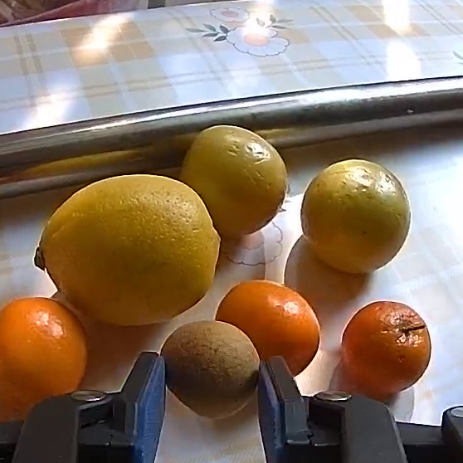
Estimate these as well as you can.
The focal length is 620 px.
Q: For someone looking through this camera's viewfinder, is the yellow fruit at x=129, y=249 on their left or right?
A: left
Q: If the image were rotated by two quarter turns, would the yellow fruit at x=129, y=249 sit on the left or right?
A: right
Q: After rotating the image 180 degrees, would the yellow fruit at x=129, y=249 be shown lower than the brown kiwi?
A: yes
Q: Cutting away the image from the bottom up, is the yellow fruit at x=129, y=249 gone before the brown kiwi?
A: no
